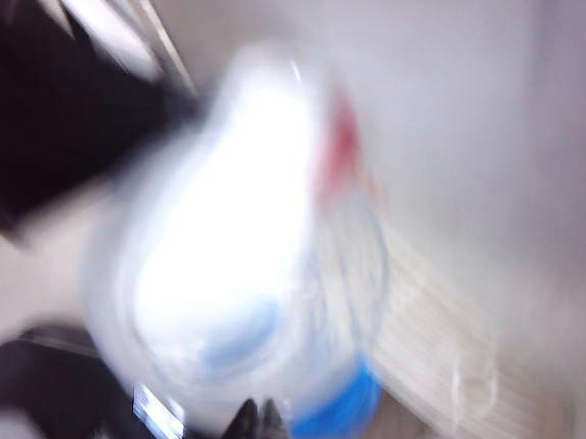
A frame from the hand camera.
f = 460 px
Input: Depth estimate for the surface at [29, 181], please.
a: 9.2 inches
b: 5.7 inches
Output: b
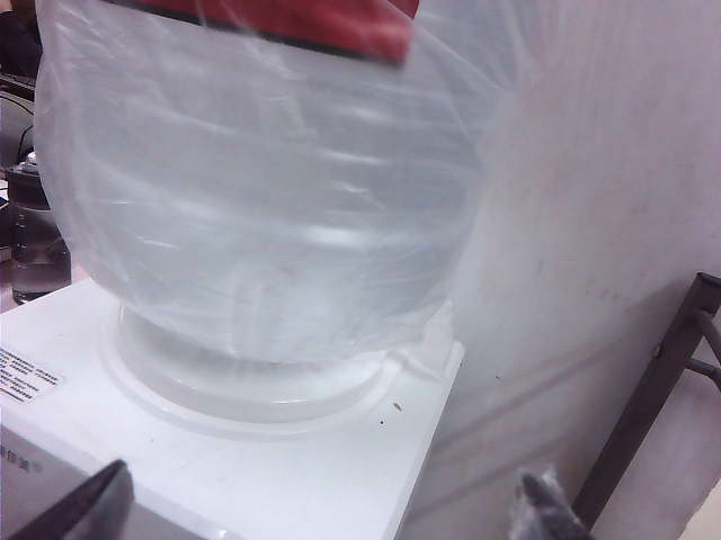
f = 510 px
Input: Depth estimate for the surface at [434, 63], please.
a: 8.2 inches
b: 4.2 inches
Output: a
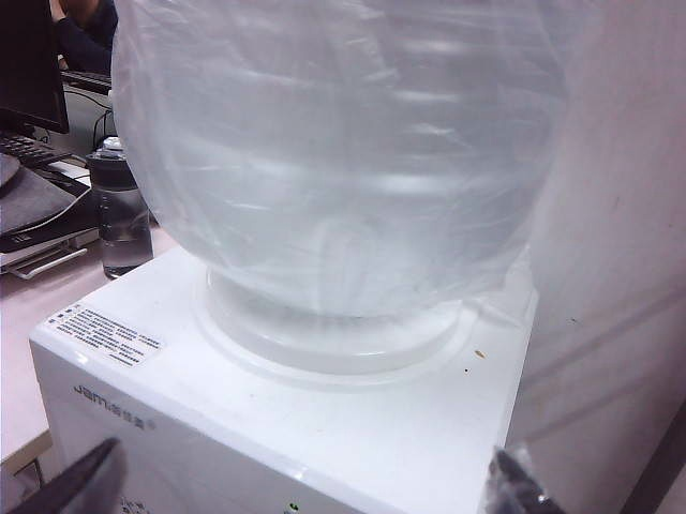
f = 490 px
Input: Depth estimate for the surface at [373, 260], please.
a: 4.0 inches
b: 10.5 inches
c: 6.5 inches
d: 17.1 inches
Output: b
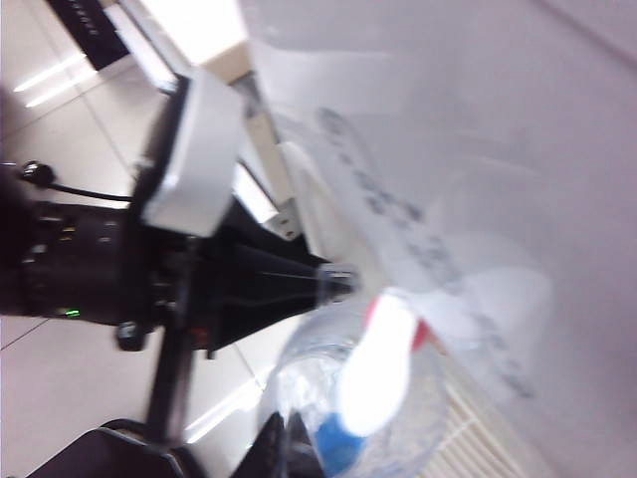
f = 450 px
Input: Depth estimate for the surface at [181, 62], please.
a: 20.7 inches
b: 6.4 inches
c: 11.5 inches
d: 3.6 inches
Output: c
